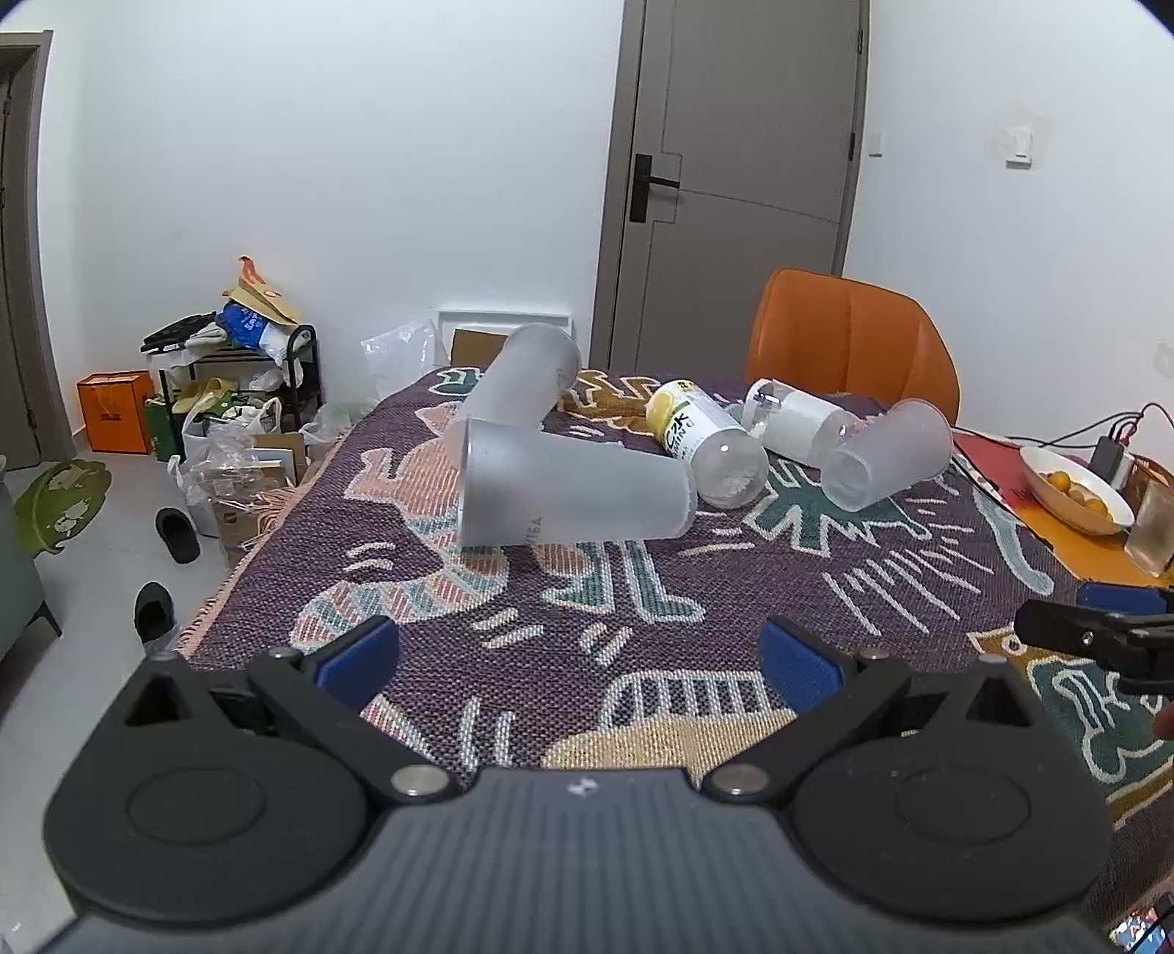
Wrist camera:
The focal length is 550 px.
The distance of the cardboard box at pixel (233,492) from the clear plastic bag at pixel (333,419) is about 60.0 centimeters.
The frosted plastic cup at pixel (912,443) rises 7.6 centimeters from the table.
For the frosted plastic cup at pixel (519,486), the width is 6.4 centimeters.
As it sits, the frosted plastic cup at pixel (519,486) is 7.8 centimeters tall.
